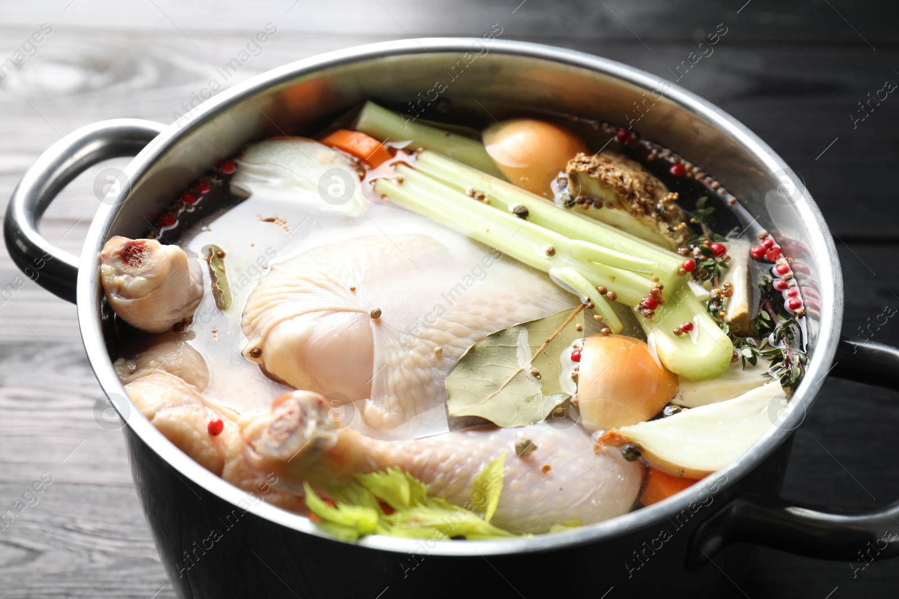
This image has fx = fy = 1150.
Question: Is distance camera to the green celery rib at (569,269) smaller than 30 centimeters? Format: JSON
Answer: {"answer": false}

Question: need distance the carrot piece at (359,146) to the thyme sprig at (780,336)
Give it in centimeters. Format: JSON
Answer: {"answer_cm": 17.2}

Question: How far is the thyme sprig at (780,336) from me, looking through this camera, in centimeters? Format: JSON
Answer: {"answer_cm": 39.4}

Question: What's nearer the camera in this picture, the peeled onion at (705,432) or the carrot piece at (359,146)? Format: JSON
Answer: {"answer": "peeled onion"}

